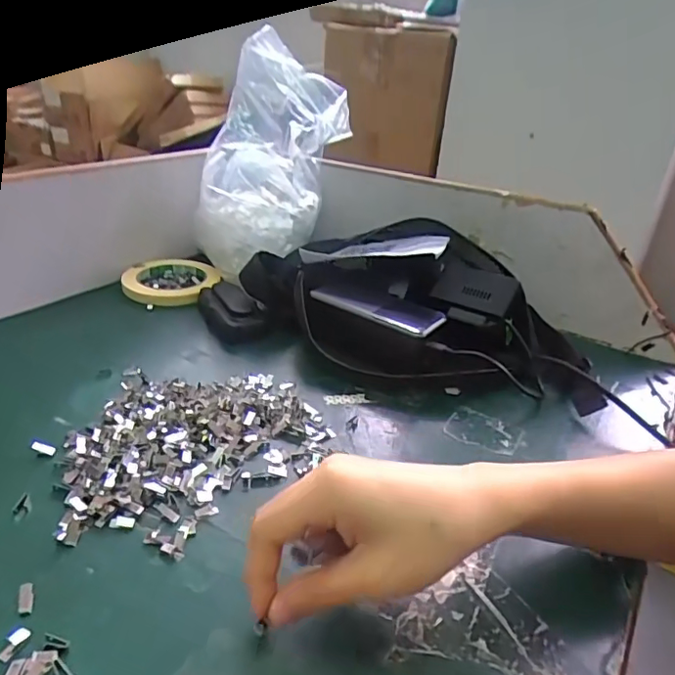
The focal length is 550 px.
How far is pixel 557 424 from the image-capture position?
45.7 centimetres

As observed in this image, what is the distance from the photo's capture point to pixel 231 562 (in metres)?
0.315

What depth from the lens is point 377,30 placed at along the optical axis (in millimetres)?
1512

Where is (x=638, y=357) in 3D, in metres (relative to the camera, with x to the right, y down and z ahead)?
(0.306, 0.020, 0.560)

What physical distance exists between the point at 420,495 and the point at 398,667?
0.089 m

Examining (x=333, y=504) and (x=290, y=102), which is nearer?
(x=333, y=504)

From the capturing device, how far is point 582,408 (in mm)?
465

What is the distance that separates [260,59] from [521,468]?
506 mm

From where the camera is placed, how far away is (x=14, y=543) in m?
0.317

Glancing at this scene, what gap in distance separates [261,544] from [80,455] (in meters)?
0.184

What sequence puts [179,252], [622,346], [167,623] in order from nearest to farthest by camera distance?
[167,623]
[622,346]
[179,252]

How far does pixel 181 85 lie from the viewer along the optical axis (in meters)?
2.195

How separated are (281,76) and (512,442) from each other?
1.406ft

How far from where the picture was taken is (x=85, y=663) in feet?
0.839

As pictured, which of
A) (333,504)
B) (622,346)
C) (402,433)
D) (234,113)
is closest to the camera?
(333,504)

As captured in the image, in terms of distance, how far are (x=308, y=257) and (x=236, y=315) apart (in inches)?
3.73

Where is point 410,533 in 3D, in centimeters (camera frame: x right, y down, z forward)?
(3.3, 8.9, 25.0)

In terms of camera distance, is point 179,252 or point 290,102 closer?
point 290,102

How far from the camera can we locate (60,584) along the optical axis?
0.961ft

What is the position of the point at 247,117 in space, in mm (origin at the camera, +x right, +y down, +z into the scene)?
(-103, -249, 624)

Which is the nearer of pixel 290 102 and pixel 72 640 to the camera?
pixel 72 640

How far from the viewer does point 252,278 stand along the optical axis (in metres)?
0.562

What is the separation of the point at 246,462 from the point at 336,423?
3.21 inches
